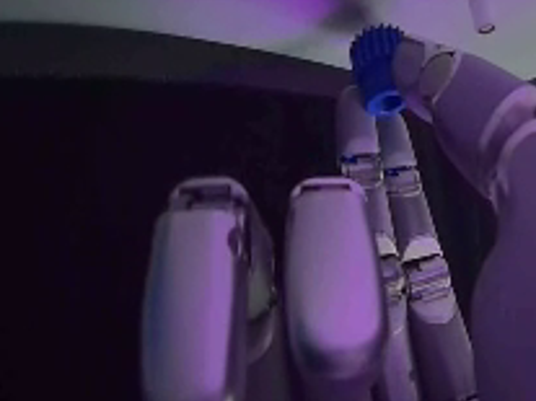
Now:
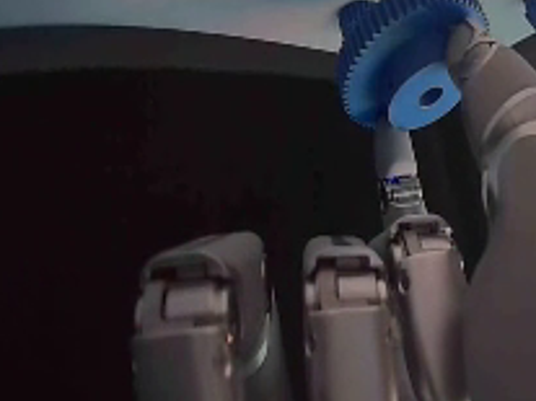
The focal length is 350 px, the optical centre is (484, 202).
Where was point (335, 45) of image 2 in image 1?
[337, 56]
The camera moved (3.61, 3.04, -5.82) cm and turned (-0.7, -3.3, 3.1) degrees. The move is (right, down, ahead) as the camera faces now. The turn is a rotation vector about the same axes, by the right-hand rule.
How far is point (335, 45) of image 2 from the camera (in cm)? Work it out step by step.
Match in image 1: (337, 56)
Lens distortion: too large to triangulate
Estimated depth: about 20.4 cm
